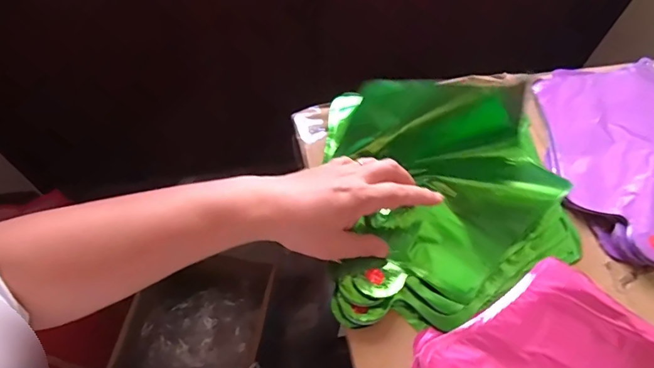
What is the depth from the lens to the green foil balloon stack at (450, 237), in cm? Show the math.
Edges: (343, 261), (576, 259)
Physical size across the view ≈ 21.4 cm
Size in the image = √((576 - 343)² + (261 - 259)²) = 233 px
Focal length ≈ 440 px
Distance = focal length × physical size / size in the image = 440 × 21.4 / 233 = 40.4 cm
